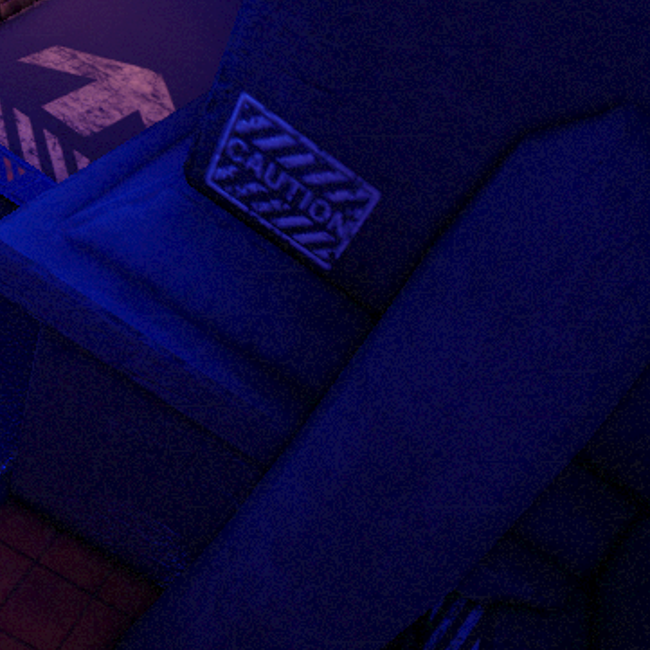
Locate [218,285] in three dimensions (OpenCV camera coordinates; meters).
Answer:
(-0.65, -0.22, 3.58)

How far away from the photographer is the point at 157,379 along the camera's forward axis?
3.57 m

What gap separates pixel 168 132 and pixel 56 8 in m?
10.5

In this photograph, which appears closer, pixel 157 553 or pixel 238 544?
pixel 238 544

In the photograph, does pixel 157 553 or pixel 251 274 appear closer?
pixel 251 274

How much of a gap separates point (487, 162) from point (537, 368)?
1029mm

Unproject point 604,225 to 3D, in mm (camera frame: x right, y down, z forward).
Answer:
(1236, -416, 2655)

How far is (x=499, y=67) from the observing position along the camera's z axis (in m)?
2.70

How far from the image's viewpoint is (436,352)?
2.67 meters

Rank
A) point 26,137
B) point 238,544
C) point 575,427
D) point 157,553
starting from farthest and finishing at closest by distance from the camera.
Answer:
point 26,137 > point 157,553 > point 238,544 > point 575,427

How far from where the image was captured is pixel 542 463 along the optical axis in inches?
108

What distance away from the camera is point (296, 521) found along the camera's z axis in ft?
9.38

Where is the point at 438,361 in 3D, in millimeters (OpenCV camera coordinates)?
(520, 183, 2653)

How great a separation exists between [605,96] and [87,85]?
1132 centimetres

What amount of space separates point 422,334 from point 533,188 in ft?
2.65

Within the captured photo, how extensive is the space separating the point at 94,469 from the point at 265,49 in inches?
150

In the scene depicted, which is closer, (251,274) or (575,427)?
(575,427)

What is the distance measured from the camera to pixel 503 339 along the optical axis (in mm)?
2657

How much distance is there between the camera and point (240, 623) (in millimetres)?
3120

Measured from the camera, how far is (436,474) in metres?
2.73

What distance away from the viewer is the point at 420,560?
9.23ft

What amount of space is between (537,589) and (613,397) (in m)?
1.58

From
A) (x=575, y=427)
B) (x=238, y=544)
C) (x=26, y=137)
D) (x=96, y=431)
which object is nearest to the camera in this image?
(x=575, y=427)
